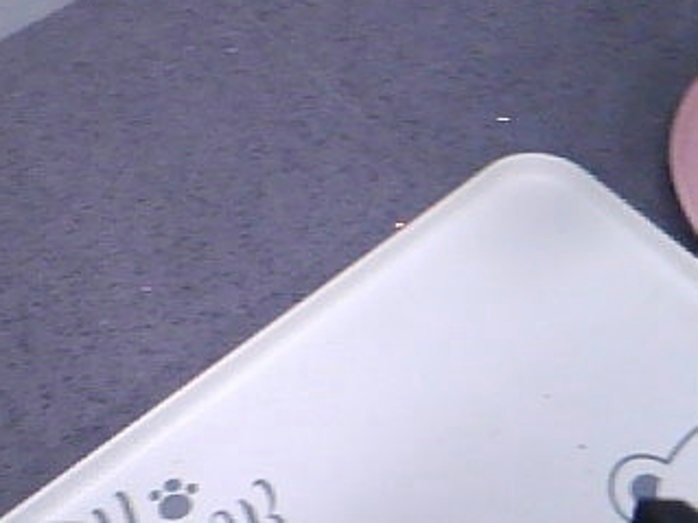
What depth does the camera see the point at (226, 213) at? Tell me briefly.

The point at (226, 213) has a depth from the camera of 559 millimetres.

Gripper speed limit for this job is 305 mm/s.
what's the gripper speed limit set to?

305 mm/s

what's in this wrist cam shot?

A white tray or mat with a raised rim and grey cartoon-style markings lies on a speckled dark grey surface, with the edge of something pink at the right.

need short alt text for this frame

Corner of a white tray on a grey surface

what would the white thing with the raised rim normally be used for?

Holding items or catching spills

